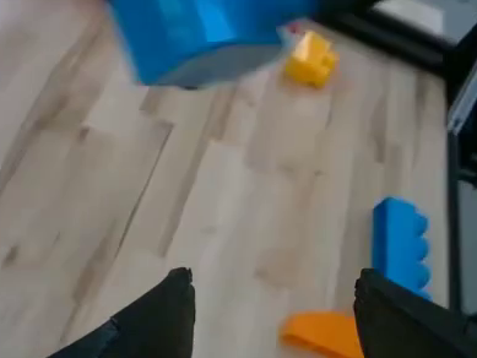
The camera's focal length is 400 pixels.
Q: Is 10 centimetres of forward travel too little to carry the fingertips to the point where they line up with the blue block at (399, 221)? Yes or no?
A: yes
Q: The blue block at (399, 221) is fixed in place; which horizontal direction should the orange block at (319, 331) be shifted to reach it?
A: right
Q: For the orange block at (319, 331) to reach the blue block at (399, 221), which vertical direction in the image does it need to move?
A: up
